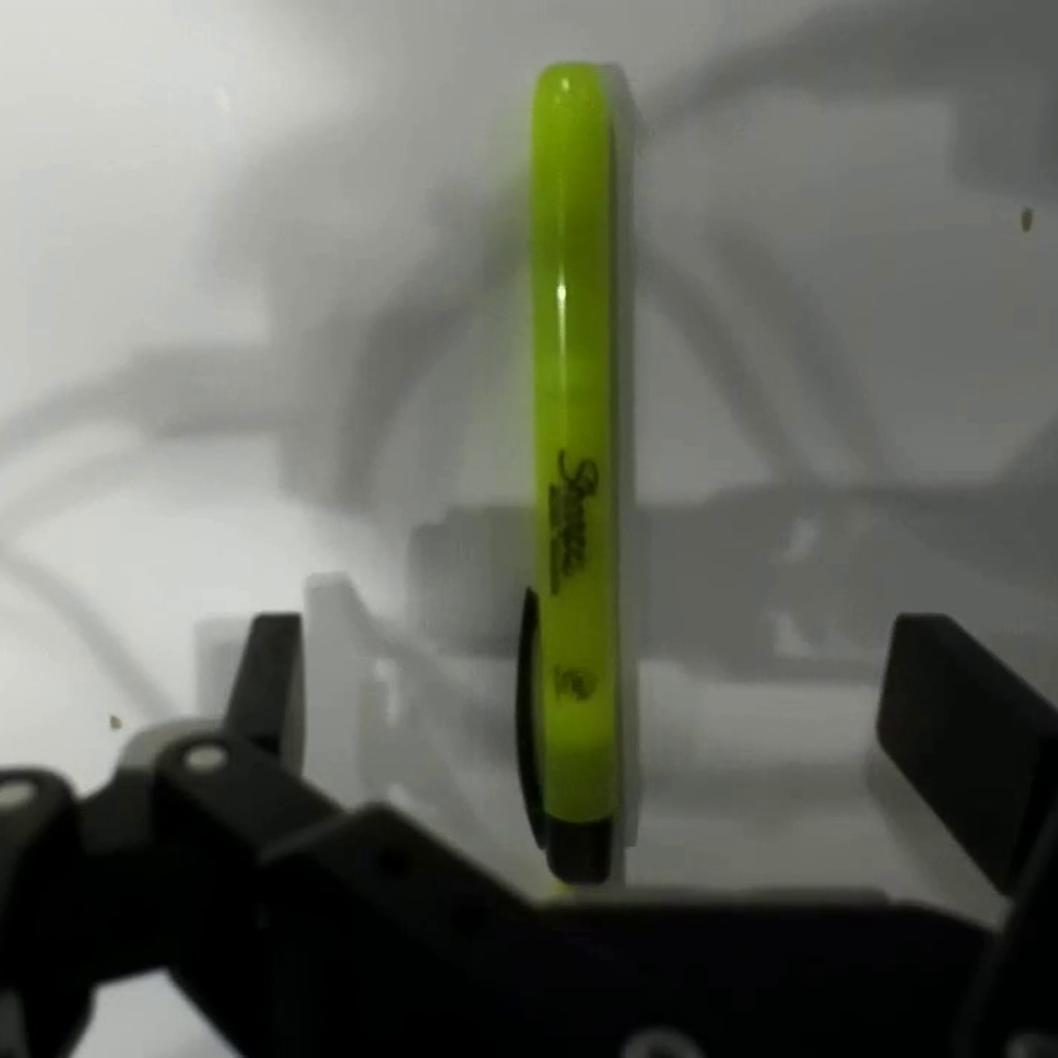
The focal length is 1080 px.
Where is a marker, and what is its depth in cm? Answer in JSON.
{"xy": [572, 651], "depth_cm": 18.3}
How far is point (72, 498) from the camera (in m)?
0.186
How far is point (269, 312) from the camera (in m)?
0.177
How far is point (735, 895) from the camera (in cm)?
20.5
